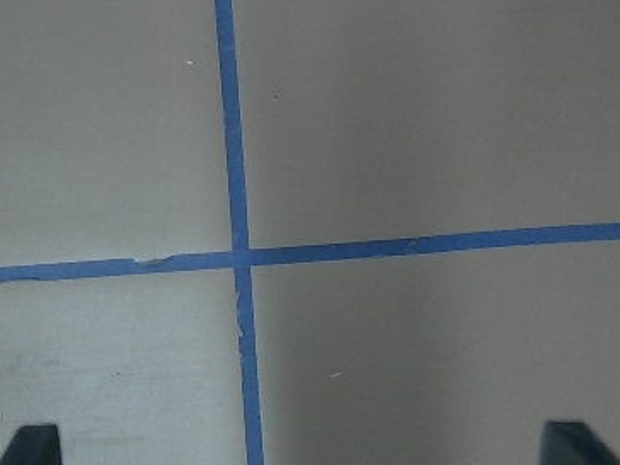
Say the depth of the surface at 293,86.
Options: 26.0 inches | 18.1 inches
18.1 inches
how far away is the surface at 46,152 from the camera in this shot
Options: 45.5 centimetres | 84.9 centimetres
45.5 centimetres
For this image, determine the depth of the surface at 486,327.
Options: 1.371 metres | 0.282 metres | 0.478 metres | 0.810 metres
0.478 metres
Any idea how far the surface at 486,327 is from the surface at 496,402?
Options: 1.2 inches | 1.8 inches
1.8 inches
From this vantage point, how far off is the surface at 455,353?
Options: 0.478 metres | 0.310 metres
0.478 metres
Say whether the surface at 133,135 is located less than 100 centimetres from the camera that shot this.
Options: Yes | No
Yes
